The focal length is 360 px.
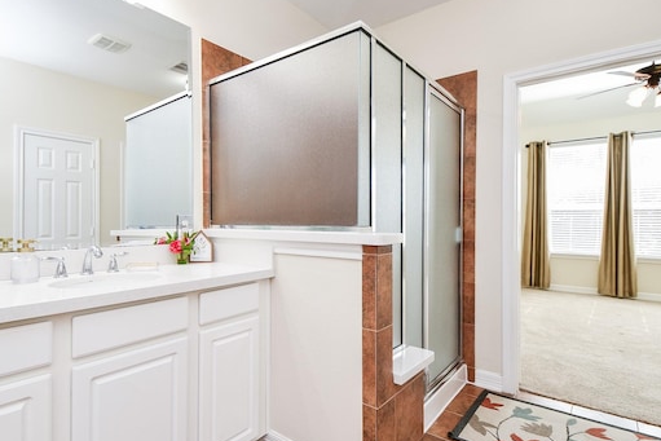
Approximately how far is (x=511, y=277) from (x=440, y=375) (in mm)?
786

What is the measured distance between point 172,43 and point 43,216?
1.12 meters

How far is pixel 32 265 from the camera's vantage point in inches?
51.1

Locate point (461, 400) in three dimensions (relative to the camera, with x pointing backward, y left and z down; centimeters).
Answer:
(-233, -80, 112)

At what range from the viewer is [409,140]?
188 centimetres

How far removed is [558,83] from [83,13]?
4457 millimetres

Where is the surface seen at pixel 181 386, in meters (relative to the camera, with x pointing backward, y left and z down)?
(-1.33, 0.57, 0.63)

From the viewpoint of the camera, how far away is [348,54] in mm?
1509

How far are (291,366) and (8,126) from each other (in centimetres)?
155

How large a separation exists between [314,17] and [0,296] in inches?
110

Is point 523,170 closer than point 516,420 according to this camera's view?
No

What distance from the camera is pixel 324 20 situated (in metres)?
2.95

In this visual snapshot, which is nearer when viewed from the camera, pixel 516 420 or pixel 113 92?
pixel 113 92

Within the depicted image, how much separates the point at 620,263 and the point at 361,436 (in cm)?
547

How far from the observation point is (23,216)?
1382mm

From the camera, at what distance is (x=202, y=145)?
2.04m

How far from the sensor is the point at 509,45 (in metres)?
2.46

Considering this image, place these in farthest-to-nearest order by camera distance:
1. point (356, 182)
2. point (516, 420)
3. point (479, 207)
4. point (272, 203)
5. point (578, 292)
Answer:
point (578, 292)
point (479, 207)
point (516, 420)
point (272, 203)
point (356, 182)

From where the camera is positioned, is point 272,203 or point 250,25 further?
point 250,25

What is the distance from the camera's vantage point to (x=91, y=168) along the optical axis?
5.27ft

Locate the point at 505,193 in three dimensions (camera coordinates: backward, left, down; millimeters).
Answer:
(-2465, -1129, -180)

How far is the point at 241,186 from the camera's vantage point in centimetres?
192

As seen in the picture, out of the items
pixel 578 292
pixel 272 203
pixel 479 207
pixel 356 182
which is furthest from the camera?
pixel 578 292
